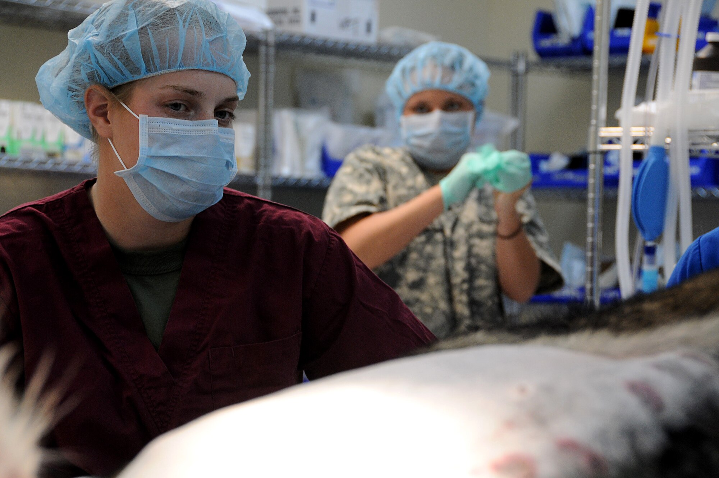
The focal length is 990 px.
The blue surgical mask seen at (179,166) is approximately 16 centimetres in width.
